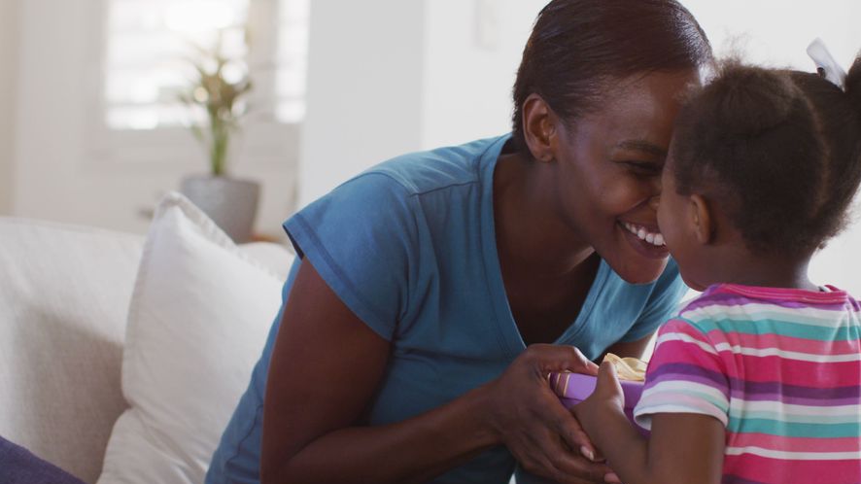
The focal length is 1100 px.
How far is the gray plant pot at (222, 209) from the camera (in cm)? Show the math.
Edges: (179, 191), (261, 191)
Real size ≈ 28.3 cm
Size in the image = 261 - 179 = 82 px
Distance from the camera = focal length · real size / size in the image = 1100 · 28.3 / 82 = 379.6 cm
